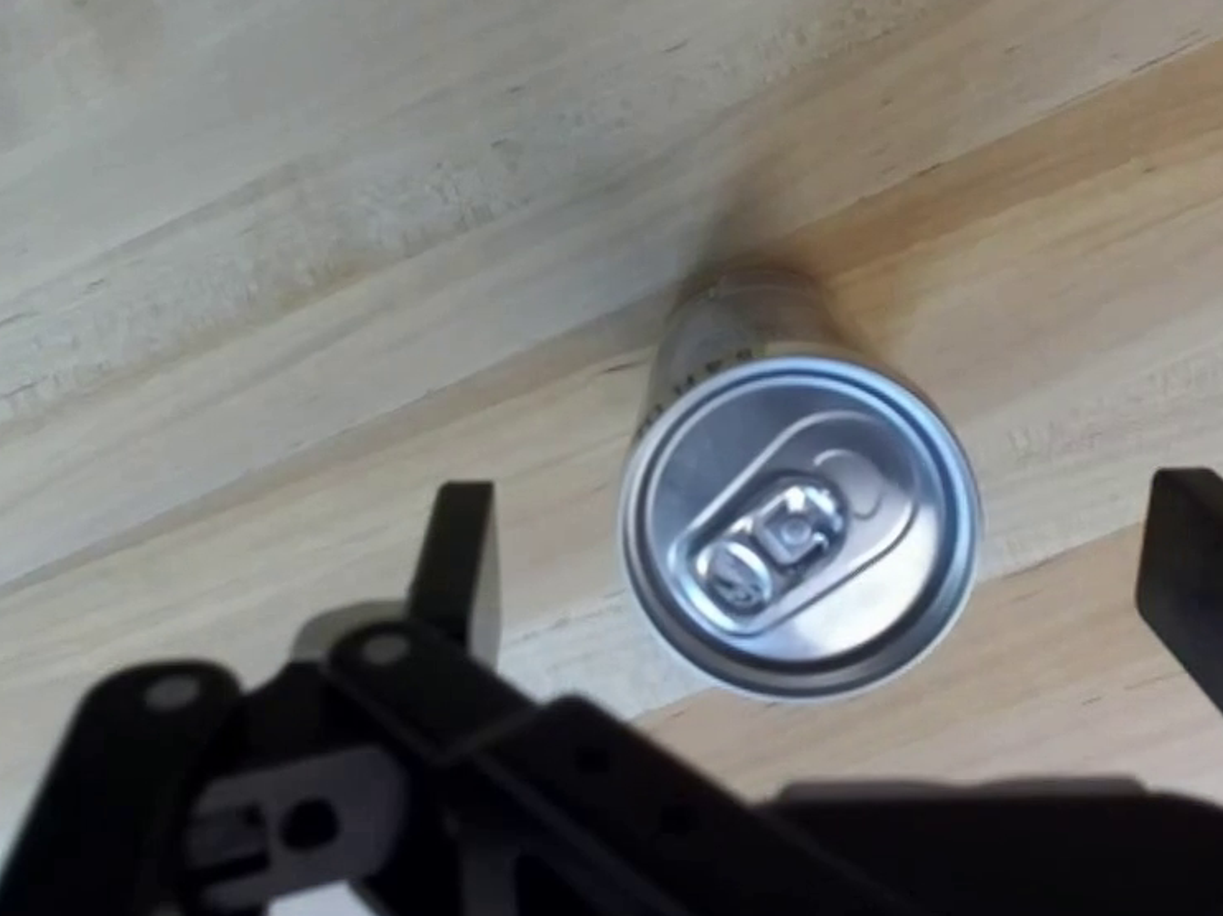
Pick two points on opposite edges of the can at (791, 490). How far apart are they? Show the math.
True size ≈ 5.5 cm
Opposite edges: (655, 627), (902, 380)
Apparent size = √((902 - 655)² + (627 - 380)²) = 349 px
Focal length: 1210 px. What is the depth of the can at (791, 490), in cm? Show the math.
Depth = focal length · true size / apparent size = 1210 · 5.5 / 349 = 19.1 cm
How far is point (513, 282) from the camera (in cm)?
30.8
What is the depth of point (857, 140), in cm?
29.4
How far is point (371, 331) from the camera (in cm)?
31.3
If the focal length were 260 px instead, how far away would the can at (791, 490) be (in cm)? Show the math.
Depth = focal length · true size / apparent size = 260 · 5.5 / 349 = 4.1 cm
